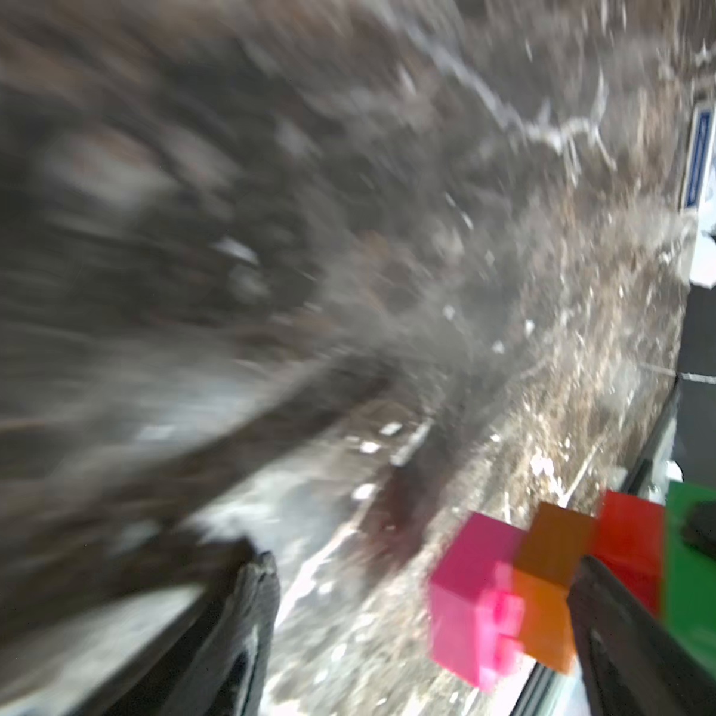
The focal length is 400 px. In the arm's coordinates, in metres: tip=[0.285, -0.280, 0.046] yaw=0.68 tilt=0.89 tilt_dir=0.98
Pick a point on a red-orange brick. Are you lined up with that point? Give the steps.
Red-orange brick: pixel (630, 546)
Where the gripper would land if lowered vertically: (334, 519)
Gap right in the picture ≈ 0.058 m
Gap up in the picture ≈ -0.011 m
Picture right, in the arm's axes = (cos(yaw), sin(yaw)) = (cos(0.68), sin(0.68)) = (0.778, 0.629)
Picture up, in the arm's axes = (-sin(yaw), cos(yaw)) = (-0.629, 0.778)
Move = gap right × picture right + gap up × picture up = 0.058 × (0.778, 0.629) + (-0.011) × (-0.629, 0.778) = (0.052, 0.028) m
New position = tip + move = (0.285, -0.280) + (0.052, 0.028) = (0.337, -0.252) m
Length of the move = √(0.052² + 0.028²) = 0.059 m
Lined up (within 0.02 m)? 0.059 ≥ 0.02, so no
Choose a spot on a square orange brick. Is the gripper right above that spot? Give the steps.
Square orange brick: pixel (554, 552)
Where the gripper would land if lowered vertically: (334, 519)
Gap right in the picture ≈ 0.046 m
Gap up in the picture ≈ -0.014 m
Picture right, in the arm's axes = (cos(yaw), sin(yaw)) = (cos(0.68), sin(0.68)) = (0.778, 0.629)
Picture up, in the arm's axes = (-sin(yaw), cos(yaw)) = (-0.629, 0.778)
Move = gap right × picture right + gap up × picture up = 0.046 × (0.778, 0.629) + (-0.014) × (-0.629, 0.778) = (0.045, 0.018) m
New position = tip + move = (0.285, -0.280) + (0.045, 0.018) = (0.330, -0.262) m
Length of the move = √(0.045² + 0.018²) = 0.048 m
Lined up (within 0.02 m)? 0.048 ≥ 0.02, so no
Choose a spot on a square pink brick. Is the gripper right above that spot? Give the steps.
Square pink brick: pixel (472, 593)
Where the gripper would land if lowered vertically: (334, 519)
Gap right in the picture ≈ 0.020 m
Gap up in the picture ≈ -0.018 m
Picture right, in the arm's axes = (cos(yaw), sin(yaw)) = (cos(0.68), sin(0.68)) = (0.778, 0.629)
Picture up, in the arm's axes = (-sin(yaw), cos(yaw)) = (-0.629, 0.778)
Move = gap right × picture right + gap up × picture up = 0.020 × (0.778, 0.629) + (-0.018) × (-0.629, 0.778) = (0.027, -0.001) m
New position = tip + move = (0.285, -0.280) + (0.027, -0.001) = (0.312, -0.281) m
Length of the move = √(0.027² + (-0.001)²) = 0.027 m
Lined up (within 0.02 m)? 0.027 ≥ 0.02, so no
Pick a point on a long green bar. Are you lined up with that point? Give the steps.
Long green bar: pixel (703, 584)
Where the gripper would land if lowered vertically: (334, 519)
Gap right in the picture ≈ 0.057 m
Gap up in the picture ≈ -0.012 m
Picture right, in the arm's axes = (cos(yaw), sin(yaw)) = (cos(0.68), sin(0.68)) = (0.778, 0.629)
Picture up, in the arm's axes = (-sin(yaw), cos(yaw)) = (-0.629, 0.778)
Move = gap right × picture right + gap up × picture up = 0.057 × (0.778, 0.629) + (-0.012) × (-0.629, 0.778) = (0.052, 0.027) m
New position = tip + move = (0.285, -0.280) + (0.052, 0.027) = (0.337, -0.253) m
Length of the move = √(0.052² + 0.027²) = 0.059 m
Lined up (within 0.02 m)? 0.059 ≥ 0.02, so no
